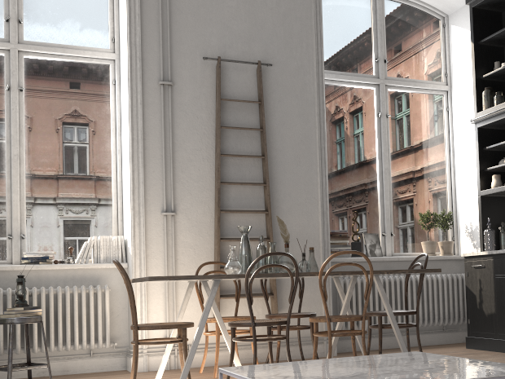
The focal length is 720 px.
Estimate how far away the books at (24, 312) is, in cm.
562.5
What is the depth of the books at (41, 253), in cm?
621.3
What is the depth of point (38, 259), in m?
6.183
